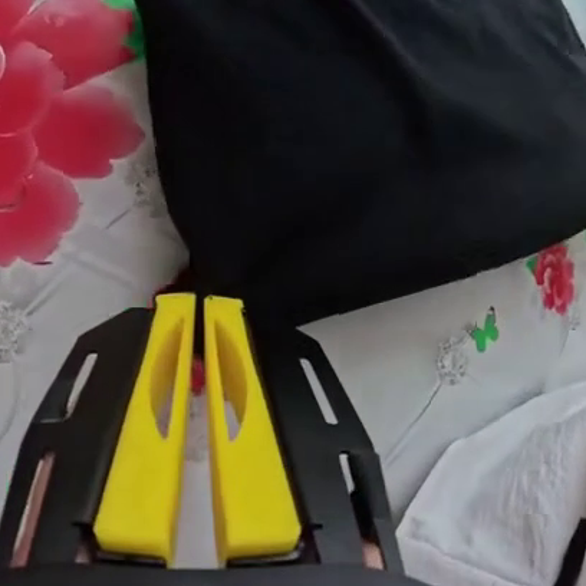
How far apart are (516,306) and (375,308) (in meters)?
0.16

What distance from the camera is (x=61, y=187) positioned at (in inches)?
7.37

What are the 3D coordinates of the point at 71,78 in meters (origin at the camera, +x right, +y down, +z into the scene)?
(-0.122, -0.127, 0.189)

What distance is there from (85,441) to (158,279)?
0.15 metres

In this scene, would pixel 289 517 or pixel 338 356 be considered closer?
pixel 289 517

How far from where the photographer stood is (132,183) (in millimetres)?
202

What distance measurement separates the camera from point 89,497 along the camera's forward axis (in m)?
0.06

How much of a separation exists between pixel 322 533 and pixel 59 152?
21.6 cm

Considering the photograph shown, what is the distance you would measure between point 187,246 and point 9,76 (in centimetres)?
15.0

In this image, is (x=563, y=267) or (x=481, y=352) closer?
(x=481, y=352)

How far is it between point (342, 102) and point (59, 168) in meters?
0.16

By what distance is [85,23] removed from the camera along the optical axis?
193mm

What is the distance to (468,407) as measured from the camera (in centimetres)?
29.7

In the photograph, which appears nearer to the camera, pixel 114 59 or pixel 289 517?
pixel 289 517

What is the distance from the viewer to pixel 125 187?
0.659ft

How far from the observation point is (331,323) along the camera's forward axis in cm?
24.7

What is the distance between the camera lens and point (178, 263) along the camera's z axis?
21.1cm

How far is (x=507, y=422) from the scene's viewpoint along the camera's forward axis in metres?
0.31

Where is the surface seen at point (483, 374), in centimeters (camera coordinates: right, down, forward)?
(15.4, 6.3, 30.6)

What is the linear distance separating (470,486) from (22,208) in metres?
0.37

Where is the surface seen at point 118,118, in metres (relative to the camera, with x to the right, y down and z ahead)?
(-0.095, -0.100, 0.200)

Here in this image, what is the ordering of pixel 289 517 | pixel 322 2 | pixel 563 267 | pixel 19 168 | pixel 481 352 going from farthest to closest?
1. pixel 563 267
2. pixel 481 352
3. pixel 322 2
4. pixel 19 168
5. pixel 289 517

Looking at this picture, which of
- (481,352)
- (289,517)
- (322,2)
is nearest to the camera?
(289,517)
